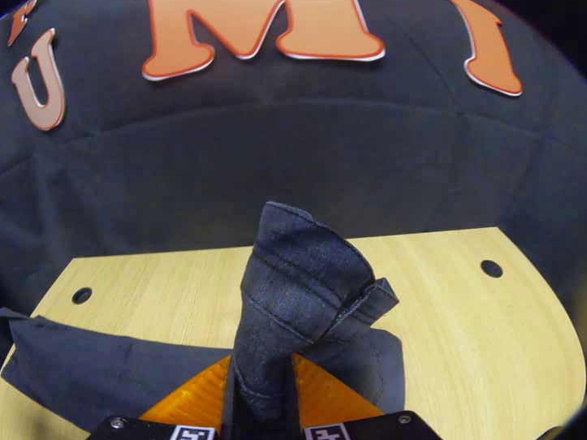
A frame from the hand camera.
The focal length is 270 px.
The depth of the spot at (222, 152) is 41.7 cm.
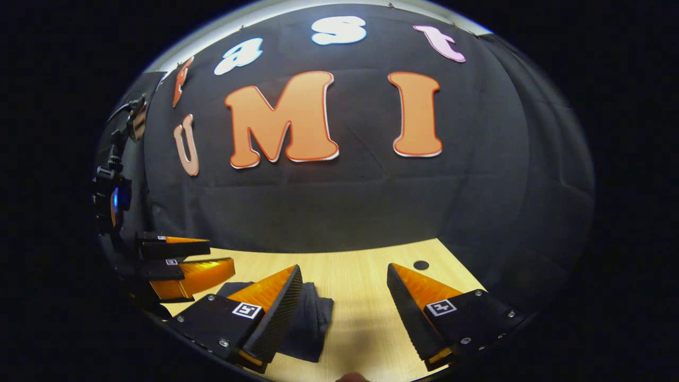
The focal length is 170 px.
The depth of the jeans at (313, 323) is 28.5 cm.
